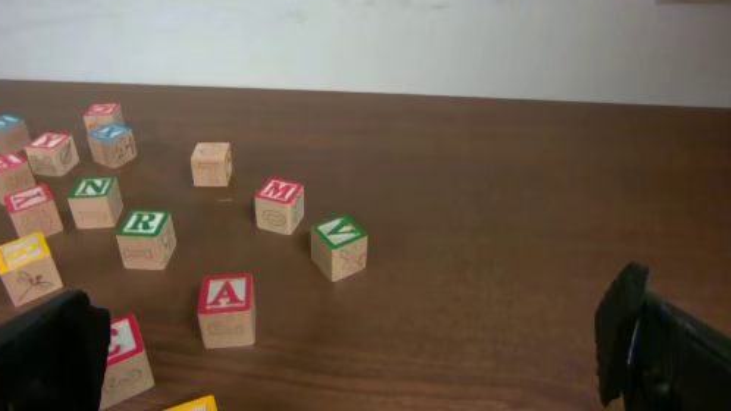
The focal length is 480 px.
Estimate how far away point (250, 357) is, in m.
0.281
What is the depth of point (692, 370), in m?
0.069
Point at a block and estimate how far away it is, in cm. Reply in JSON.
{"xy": [225, 301], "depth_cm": 27.8}
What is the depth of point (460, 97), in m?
0.616
